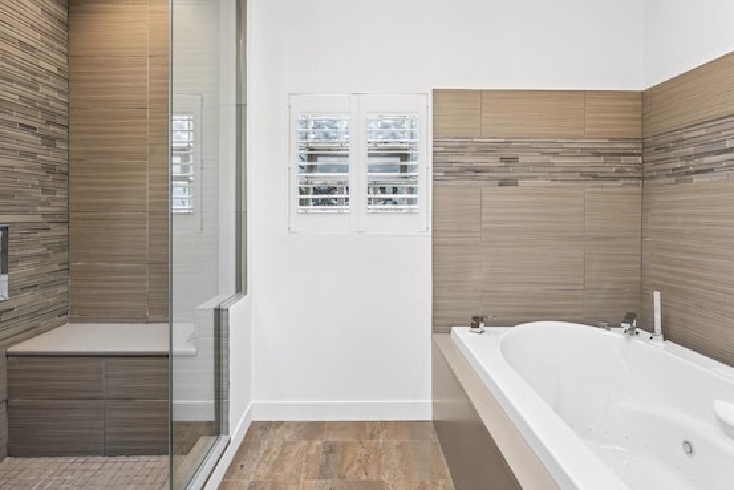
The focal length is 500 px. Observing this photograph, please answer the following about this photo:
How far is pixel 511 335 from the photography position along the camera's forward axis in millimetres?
2578

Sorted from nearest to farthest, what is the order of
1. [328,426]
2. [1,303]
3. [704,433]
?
1. [704,433]
2. [1,303]
3. [328,426]

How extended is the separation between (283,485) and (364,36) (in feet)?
7.77

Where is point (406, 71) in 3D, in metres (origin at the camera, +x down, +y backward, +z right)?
(-1.00, -2.87, 0.23)

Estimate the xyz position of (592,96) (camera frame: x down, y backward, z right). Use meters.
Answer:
(-0.87, -2.90, 1.32)

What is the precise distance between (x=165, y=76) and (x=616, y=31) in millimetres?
2624

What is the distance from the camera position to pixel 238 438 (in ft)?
8.39

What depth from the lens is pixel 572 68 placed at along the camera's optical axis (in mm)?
2894

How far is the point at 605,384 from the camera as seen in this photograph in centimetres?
249

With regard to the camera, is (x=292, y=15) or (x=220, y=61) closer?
(x=220, y=61)

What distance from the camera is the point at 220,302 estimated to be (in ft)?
7.72

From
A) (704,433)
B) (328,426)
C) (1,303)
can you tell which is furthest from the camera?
(328,426)

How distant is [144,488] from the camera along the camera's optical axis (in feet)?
7.10

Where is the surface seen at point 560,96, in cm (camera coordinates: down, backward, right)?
(-87, -290, 113)

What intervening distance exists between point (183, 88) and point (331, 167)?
44.8 inches

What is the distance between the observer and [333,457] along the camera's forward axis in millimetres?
2457

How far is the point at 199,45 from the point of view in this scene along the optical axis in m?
2.03

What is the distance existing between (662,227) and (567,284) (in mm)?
587

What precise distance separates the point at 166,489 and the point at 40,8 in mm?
2454

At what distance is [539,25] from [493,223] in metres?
1.17

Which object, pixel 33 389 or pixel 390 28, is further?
pixel 390 28

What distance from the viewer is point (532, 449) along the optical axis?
1.47m

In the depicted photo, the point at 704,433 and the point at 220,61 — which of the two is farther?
the point at 220,61
